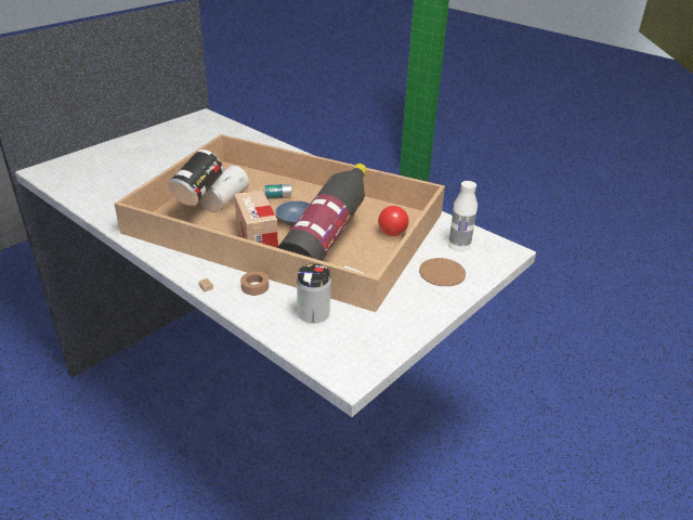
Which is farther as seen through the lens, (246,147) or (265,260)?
(246,147)

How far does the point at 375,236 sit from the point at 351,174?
0.477ft

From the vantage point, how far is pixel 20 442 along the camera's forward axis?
1816 millimetres

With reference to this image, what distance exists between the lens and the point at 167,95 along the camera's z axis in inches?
73.62

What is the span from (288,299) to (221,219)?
1.078 ft

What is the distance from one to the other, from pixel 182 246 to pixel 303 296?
344 millimetres

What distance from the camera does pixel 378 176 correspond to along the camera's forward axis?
151.8 cm

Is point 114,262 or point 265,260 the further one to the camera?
point 114,262

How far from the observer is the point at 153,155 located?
1.720 m

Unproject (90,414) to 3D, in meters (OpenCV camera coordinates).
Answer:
(-0.753, 0.454, 1.906)

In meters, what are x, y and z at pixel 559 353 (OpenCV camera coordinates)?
(0.715, 0.315, 2.178)

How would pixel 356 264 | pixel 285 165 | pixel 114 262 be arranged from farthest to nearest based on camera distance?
pixel 114 262 → pixel 285 165 → pixel 356 264

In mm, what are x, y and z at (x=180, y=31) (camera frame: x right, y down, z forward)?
(-466, -639, 1817)

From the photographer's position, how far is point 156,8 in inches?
68.59

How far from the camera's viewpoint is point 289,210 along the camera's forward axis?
58.30 inches

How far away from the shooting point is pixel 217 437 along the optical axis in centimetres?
185.1

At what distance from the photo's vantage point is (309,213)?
4.239ft

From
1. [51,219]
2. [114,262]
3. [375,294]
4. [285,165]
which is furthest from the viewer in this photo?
[114,262]

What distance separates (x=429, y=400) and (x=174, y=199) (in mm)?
988

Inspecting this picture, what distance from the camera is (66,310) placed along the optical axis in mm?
1906

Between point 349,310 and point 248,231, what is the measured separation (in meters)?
0.272

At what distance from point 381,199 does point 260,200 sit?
319 millimetres

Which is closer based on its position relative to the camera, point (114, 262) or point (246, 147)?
point (246, 147)
